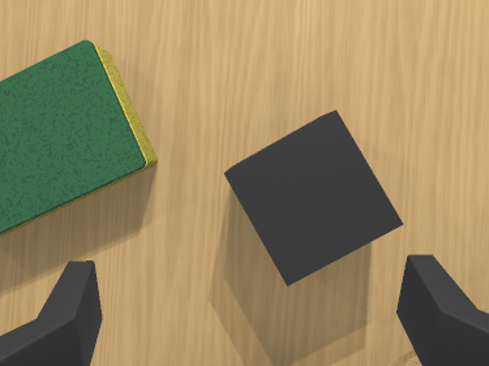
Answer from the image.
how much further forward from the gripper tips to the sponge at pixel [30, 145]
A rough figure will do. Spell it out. One hundred twenty millimetres.
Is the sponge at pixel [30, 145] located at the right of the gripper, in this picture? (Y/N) N.
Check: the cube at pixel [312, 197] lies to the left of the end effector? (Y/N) N.
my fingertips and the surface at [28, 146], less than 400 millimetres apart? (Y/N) Y.
